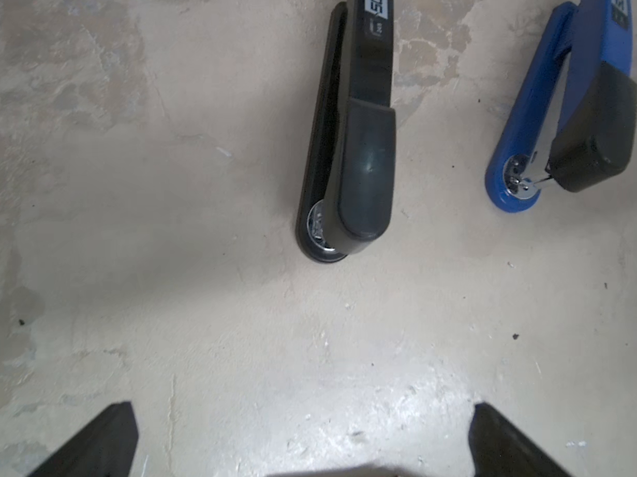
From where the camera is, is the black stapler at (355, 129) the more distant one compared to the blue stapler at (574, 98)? No
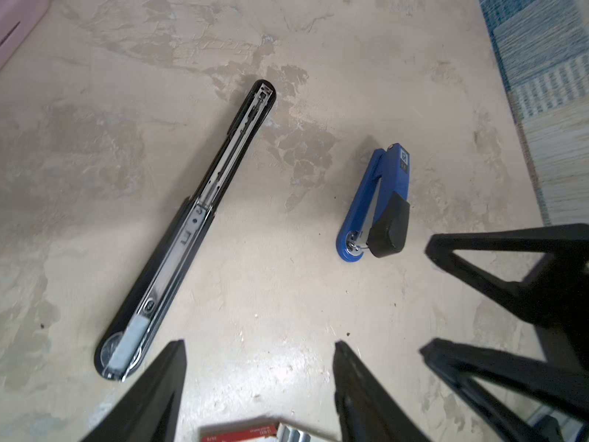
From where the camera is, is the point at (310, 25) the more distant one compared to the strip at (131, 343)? Yes
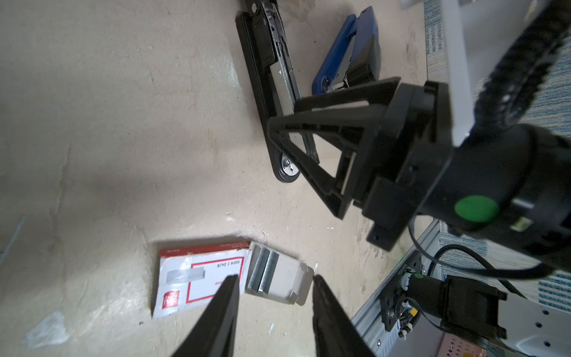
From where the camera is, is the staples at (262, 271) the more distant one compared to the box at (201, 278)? Yes
